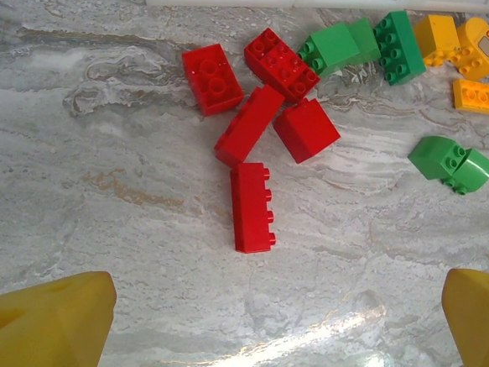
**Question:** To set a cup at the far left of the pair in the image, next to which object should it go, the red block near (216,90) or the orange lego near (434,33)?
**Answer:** the red block

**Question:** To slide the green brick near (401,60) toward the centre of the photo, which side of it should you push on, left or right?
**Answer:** right

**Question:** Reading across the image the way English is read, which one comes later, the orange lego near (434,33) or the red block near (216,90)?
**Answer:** the orange lego

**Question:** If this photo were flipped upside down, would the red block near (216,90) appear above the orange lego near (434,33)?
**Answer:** yes

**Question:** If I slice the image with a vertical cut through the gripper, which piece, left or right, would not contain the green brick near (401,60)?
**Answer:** left

